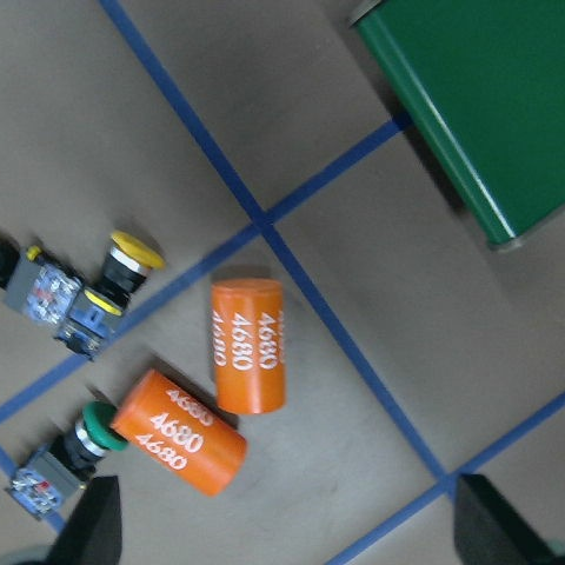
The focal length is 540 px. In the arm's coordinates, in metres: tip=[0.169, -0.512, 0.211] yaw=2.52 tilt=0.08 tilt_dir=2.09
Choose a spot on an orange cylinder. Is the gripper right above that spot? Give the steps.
Orange cylinder: at (159, 417)
Going straight down, the gripper lands at: (246, 340)
Offset right in the image ~ -0.054 m
Offset up in the image ~ -0.046 m
Image right, in the arm's axes = (cos(yaw), sin(yaw)) = (cos(2.52), sin(2.52)) = (-0.813, 0.582)
Image up, in the arm's axes = (-sin(yaw), cos(yaw)) = (-0.582, -0.813)
Move = offset right * image right + offset up * image up = -0.054 * (-0.813, 0.582) + (-0.046) * (-0.582, -0.813) = (0.071, 0.006) m
New position = tip + move = (0.169, -0.512) + (0.071, 0.006) = (0.240, -0.506) m
Distance to move = sqrt(0.071**2 + 0.006**2) = 0.071 m
Lined up (within 0.02 m)? 0.071 >= 0.02, so no
